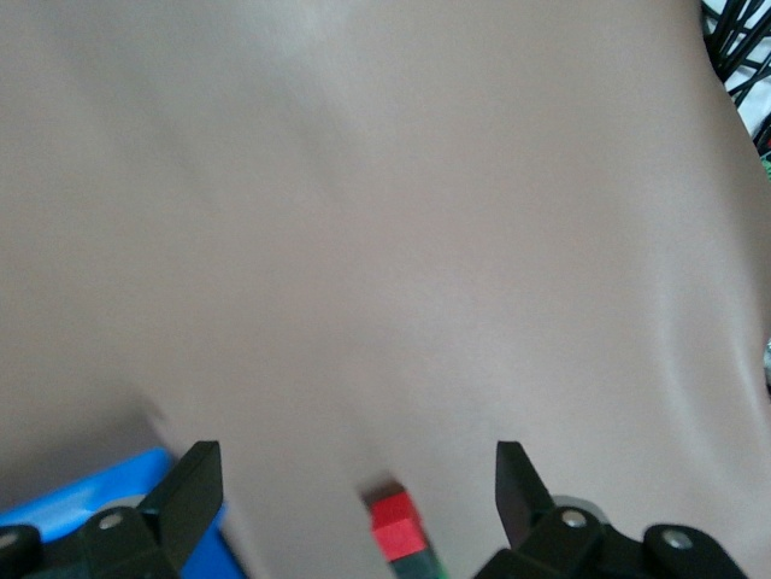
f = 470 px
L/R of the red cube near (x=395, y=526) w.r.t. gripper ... Right.
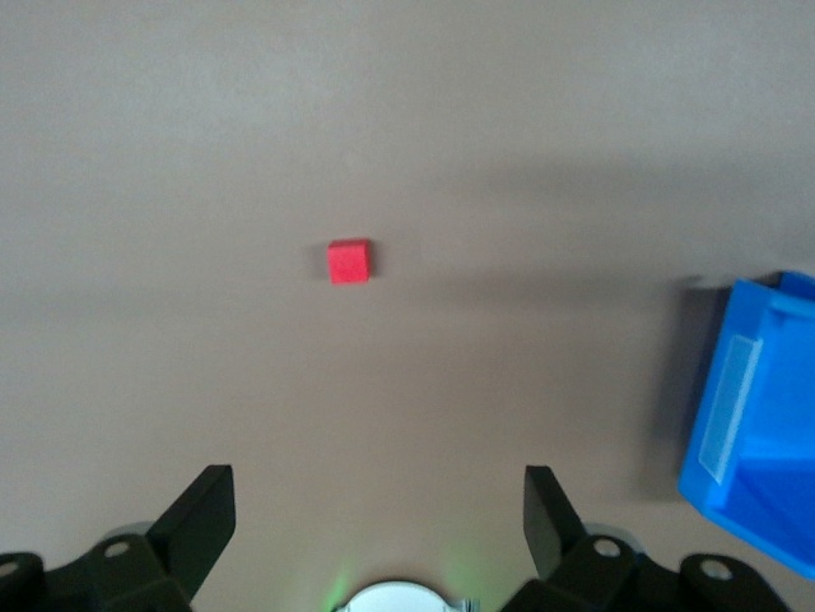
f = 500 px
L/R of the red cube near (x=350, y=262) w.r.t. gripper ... Left.
